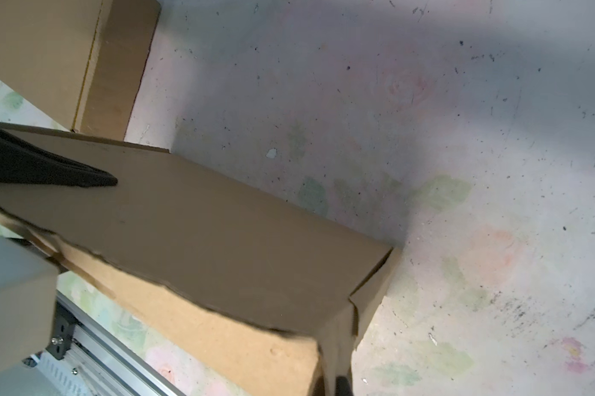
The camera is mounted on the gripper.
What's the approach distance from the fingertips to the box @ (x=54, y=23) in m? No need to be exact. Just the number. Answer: 0.31
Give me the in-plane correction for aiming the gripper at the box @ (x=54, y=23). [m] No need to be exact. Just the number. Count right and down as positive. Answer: [-0.29, -0.13]
